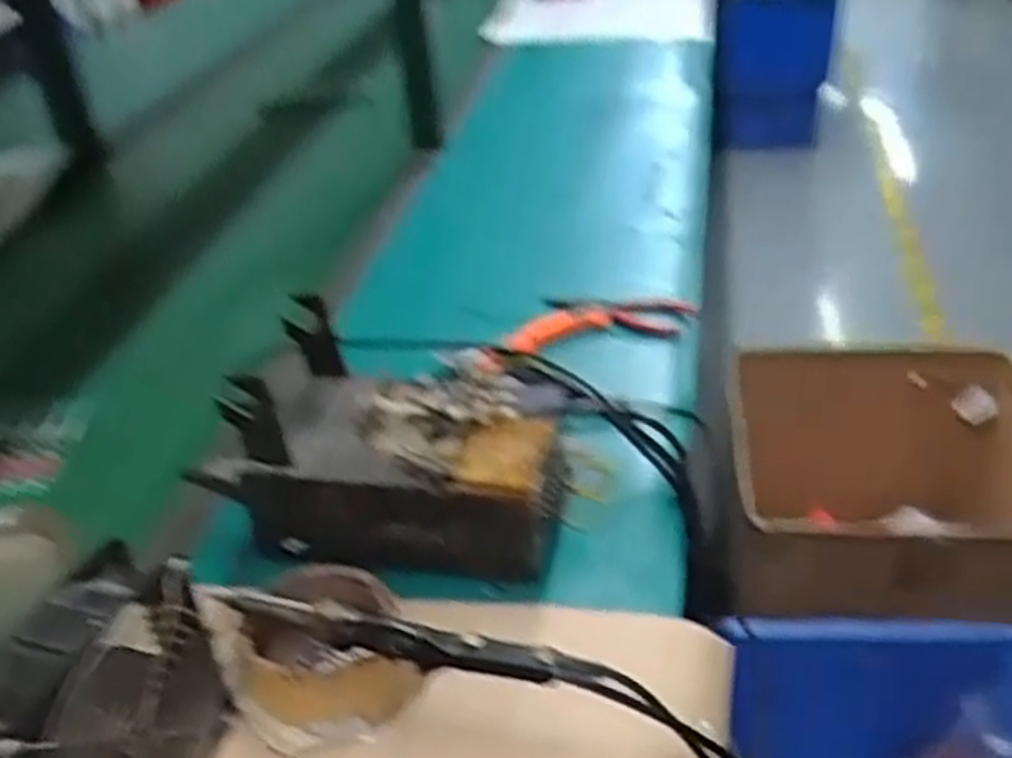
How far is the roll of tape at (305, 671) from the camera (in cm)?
54.0
